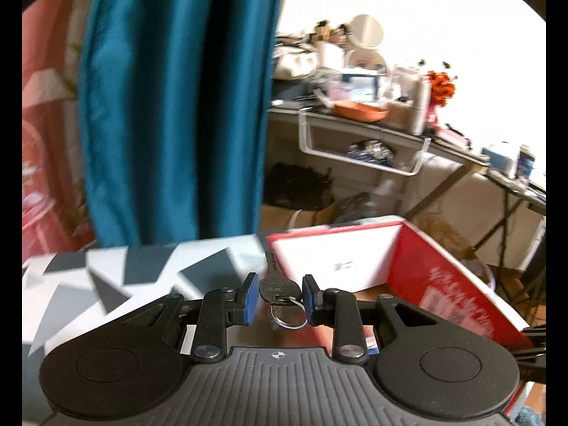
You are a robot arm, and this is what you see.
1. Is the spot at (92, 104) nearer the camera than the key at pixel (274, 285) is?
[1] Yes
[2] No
2
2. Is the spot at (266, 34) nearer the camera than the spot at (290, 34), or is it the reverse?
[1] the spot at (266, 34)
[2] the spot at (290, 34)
1
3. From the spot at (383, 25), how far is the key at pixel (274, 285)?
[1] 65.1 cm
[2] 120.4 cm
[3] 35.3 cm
2
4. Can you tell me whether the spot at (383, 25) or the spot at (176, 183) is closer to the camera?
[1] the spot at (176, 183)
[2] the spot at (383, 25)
1
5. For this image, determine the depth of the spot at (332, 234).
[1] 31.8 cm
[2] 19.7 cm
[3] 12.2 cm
1
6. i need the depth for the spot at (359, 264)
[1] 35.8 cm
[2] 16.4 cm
1
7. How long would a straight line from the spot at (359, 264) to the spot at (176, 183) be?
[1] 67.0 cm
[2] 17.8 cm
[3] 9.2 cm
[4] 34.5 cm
4
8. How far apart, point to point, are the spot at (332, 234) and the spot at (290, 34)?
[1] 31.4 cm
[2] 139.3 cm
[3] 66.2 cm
3
